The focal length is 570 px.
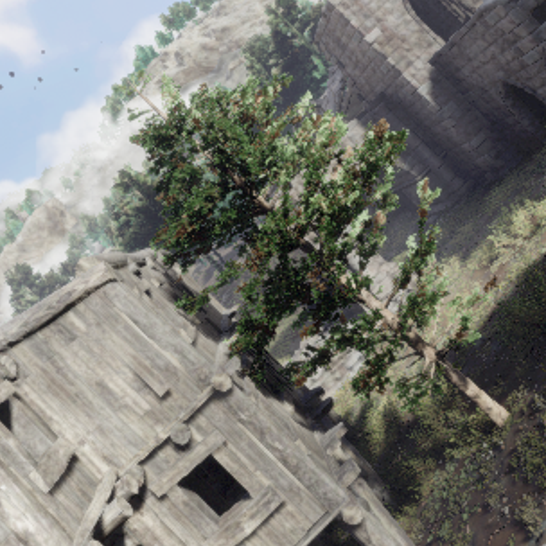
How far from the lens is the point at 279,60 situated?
57.6 m

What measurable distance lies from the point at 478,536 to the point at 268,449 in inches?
177

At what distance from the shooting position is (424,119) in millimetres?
23808

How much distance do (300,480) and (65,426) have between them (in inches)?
152

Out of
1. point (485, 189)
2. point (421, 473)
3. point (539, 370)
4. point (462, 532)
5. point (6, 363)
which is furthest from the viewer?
point (485, 189)

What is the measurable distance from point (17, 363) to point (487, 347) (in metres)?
11.3

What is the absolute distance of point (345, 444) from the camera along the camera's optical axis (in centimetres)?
1611

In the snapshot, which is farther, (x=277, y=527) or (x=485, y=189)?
(x=485, y=189)

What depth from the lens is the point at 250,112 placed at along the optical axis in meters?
11.6

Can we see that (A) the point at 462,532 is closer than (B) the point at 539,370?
Yes

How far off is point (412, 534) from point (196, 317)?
649 cm

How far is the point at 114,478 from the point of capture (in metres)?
9.18

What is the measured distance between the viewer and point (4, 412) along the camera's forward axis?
885 cm

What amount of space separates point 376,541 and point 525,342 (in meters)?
6.57

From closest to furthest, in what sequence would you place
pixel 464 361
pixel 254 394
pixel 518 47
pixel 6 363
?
pixel 6 363
pixel 254 394
pixel 464 361
pixel 518 47

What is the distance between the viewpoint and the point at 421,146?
24570 millimetres

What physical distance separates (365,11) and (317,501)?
18744 millimetres

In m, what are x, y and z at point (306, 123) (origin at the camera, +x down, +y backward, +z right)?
(-3.13, -11.49, 0.67)

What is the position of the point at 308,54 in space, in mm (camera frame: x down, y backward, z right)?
(-22742, -56916, 3581)

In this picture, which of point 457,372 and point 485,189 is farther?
point 485,189

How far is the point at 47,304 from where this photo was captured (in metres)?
9.50

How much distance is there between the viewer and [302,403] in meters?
15.3

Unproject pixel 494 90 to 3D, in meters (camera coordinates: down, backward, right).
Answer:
(-6.67, -20.34, 7.97)
